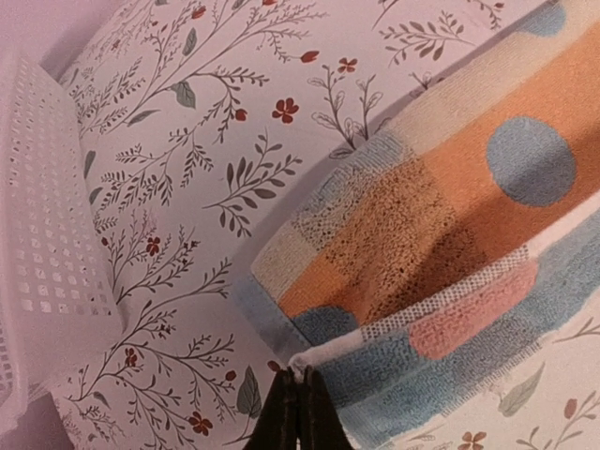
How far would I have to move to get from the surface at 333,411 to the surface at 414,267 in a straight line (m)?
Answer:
Between the surface at 333,411 and the surface at 414,267, the distance is 0.084 m.
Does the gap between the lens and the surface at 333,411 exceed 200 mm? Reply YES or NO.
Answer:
NO
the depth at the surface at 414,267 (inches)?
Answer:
The depth of the surface at 414,267 is 5.3 in.
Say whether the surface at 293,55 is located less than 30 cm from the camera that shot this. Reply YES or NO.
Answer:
YES
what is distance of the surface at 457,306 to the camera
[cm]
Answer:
The z-distance from the camera to the surface at 457,306 is 10.5 cm.
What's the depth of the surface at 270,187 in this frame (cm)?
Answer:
The range from the camera to the surface at 270,187 is 17.8 cm.
